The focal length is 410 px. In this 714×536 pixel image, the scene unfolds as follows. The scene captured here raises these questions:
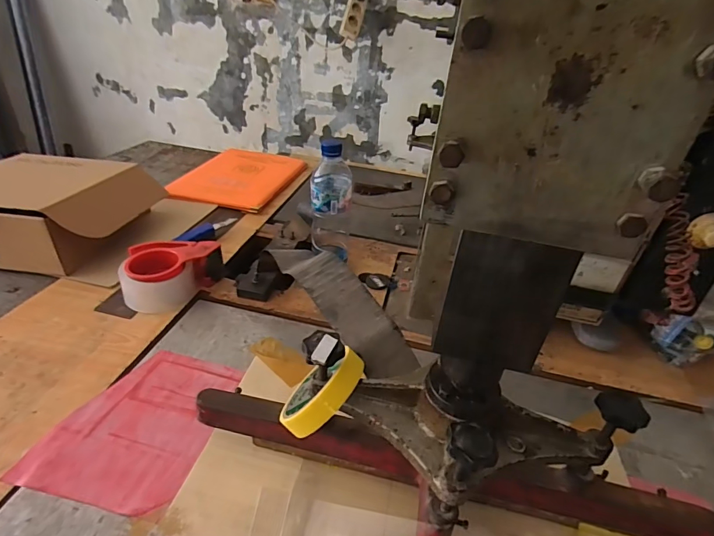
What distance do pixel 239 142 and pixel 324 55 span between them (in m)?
0.543

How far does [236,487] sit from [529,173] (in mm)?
387

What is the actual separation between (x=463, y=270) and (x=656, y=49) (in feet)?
0.462

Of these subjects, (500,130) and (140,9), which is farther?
(140,9)

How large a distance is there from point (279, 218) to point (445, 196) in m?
0.726

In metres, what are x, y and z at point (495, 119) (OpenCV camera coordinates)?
(0.068, -0.073, 0.203)

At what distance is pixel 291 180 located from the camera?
106.2 centimetres

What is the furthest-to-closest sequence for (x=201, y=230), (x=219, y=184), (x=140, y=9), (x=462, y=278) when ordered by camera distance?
(x=140, y=9)
(x=219, y=184)
(x=201, y=230)
(x=462, y=278)

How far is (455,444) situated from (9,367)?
0.550 m

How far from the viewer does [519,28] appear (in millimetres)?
182

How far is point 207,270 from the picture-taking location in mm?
664

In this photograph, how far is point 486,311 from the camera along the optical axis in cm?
27.5

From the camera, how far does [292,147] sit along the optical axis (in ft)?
5.850

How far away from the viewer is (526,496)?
379mm

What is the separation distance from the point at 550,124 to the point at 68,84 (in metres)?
2.389

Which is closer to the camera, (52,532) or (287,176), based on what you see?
(52,532)

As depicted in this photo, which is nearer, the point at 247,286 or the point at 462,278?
the point at 462,278

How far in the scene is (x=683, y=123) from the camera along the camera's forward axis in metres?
0.186

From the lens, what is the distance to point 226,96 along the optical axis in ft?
5.823

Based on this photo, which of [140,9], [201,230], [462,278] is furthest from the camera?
[140,9]

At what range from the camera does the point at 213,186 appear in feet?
3.275

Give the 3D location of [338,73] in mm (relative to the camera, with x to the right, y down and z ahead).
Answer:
(-71, -755, 1606)

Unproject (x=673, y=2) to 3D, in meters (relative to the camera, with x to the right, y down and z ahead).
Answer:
(0.127, -0.107, 0.166)
